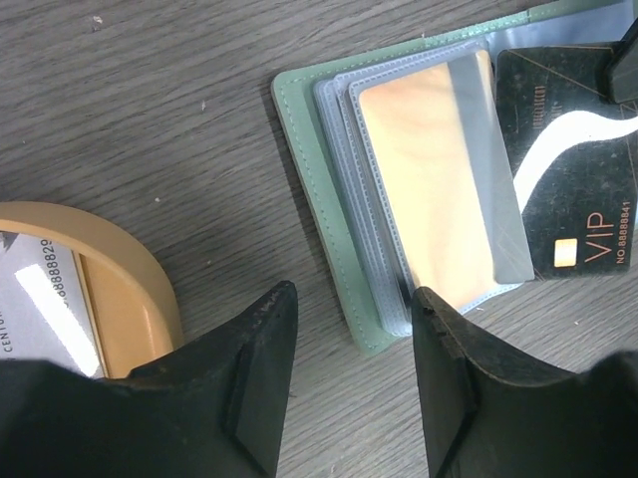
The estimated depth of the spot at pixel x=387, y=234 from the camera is 5.6 in.
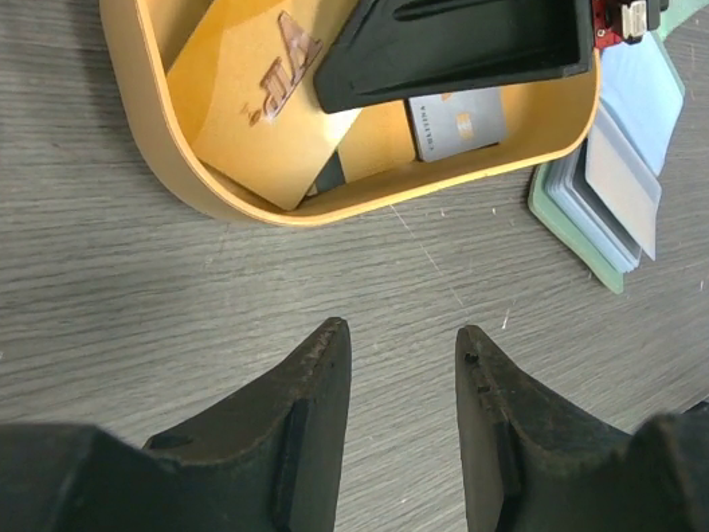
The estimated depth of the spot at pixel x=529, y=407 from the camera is 3.3 in.
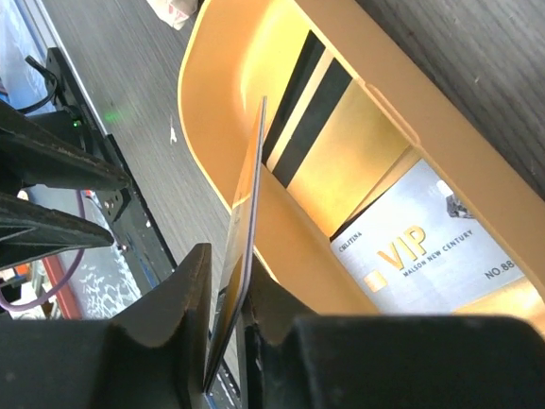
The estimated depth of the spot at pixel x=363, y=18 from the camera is 6.1 in.
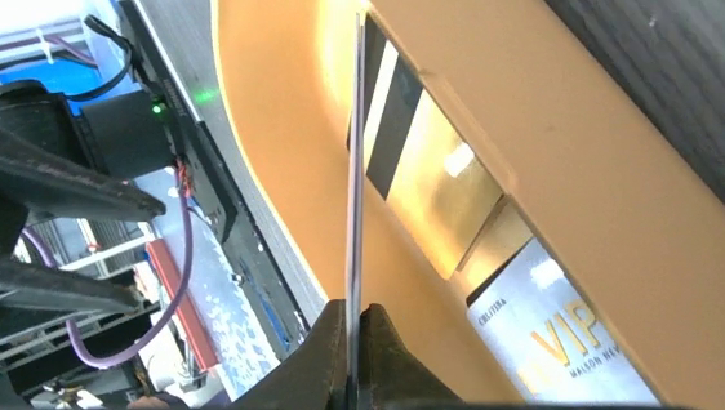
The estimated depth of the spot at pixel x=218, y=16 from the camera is 6.9 in.
